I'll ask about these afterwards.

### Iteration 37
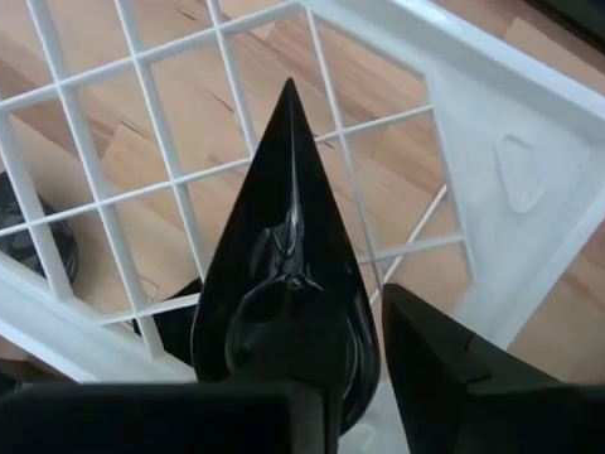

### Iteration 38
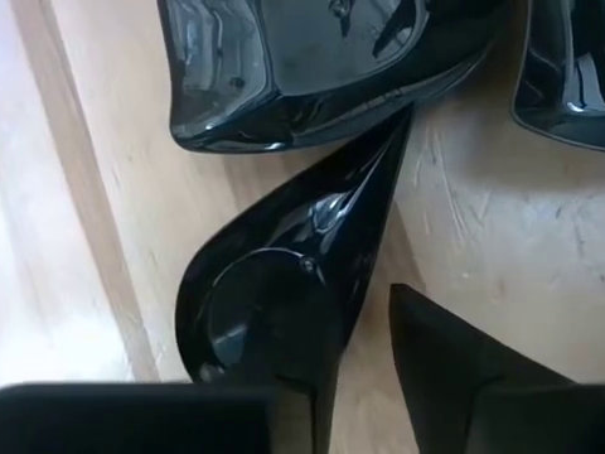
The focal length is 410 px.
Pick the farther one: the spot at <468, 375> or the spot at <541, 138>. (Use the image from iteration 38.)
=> The spot at <541, 138>.
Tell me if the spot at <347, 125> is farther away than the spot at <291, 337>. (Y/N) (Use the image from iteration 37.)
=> Y.

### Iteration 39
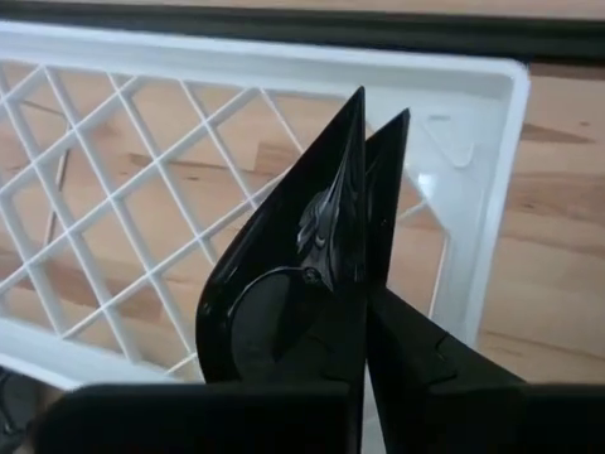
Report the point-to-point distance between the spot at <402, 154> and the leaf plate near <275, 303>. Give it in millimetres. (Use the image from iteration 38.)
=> 47 mm.
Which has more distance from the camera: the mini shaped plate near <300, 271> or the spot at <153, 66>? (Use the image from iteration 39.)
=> The spot at <153, 66>.

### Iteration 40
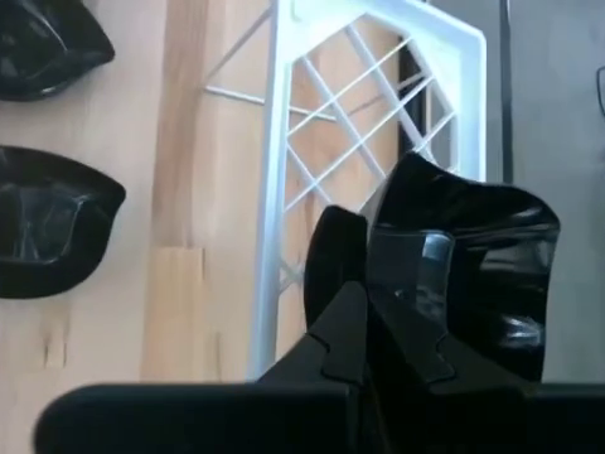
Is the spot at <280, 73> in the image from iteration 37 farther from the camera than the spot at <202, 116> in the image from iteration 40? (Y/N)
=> N.
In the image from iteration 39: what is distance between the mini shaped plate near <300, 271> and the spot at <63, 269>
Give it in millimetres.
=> 321 mm.
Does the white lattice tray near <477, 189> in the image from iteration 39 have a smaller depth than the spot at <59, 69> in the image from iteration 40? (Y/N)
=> Y.
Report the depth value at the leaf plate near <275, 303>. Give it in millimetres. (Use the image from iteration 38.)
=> 97 mm.
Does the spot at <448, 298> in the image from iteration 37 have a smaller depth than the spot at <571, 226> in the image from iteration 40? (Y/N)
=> Y.
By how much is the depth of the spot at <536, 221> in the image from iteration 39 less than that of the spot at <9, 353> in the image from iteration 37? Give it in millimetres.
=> 70 mm.
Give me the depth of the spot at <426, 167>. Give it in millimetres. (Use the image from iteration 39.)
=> 137 mm.
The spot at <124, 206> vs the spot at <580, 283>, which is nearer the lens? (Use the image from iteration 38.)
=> The spot at <580, 283>.
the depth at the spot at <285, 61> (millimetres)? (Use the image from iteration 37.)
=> 254 mm.
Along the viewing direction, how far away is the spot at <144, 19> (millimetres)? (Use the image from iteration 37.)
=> 266 mm.
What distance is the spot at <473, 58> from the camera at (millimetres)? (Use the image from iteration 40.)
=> 234 mm.
